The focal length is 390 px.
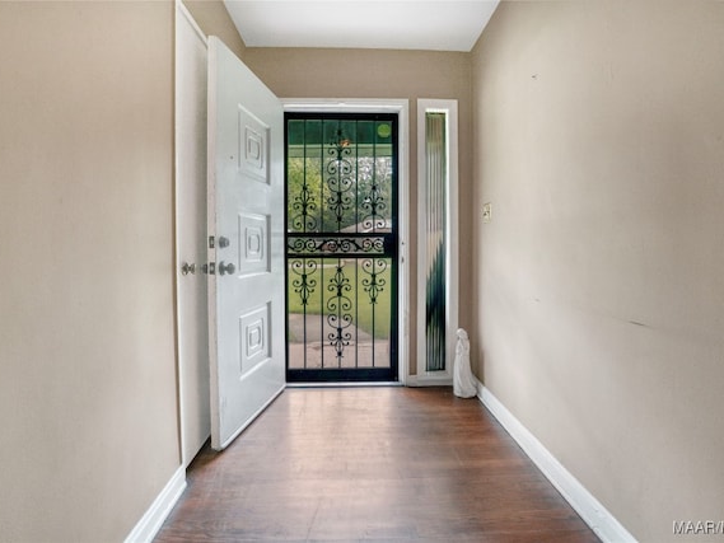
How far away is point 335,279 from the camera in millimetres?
2967

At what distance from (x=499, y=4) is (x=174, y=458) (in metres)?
2.88

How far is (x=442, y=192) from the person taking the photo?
285cm

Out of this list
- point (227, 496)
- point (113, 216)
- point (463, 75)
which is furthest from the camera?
point (463, 75)

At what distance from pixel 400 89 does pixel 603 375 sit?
2217 millimetres

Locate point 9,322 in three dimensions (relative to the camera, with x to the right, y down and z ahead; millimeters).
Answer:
(-752, 108, 813)

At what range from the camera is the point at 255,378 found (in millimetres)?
2280

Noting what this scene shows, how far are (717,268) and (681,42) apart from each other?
620 millimetres

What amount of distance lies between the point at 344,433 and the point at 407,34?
2.50m

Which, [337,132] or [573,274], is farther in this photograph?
[337,132]

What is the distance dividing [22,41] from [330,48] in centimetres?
223

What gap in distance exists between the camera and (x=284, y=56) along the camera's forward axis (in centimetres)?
273

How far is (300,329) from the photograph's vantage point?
301 cm

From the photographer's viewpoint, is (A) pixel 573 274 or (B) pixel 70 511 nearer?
(B) pixel 70 511

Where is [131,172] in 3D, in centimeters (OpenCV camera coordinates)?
(-77, -33, 128)

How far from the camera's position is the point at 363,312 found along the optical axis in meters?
3.03

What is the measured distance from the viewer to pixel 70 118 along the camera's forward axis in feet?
3.24

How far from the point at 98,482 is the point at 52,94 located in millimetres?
1053

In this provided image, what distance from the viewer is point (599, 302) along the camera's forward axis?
1.45 metres

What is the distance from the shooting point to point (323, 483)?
1678mm

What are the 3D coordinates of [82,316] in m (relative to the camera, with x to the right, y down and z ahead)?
(-0.76, 0.12, 1.04)

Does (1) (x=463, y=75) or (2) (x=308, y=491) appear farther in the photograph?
(1) (x=463, y=75)

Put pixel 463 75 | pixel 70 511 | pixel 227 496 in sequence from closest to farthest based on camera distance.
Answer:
pixel 70 511
pixel 227 496
pixel 463 75
